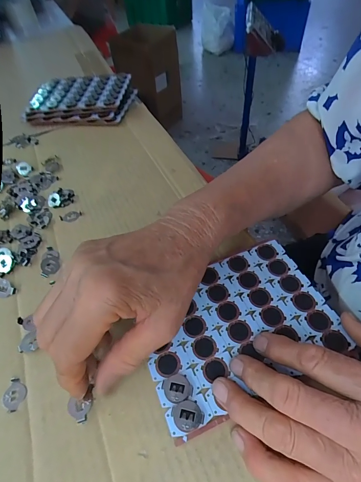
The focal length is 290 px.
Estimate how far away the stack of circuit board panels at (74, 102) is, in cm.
46.2
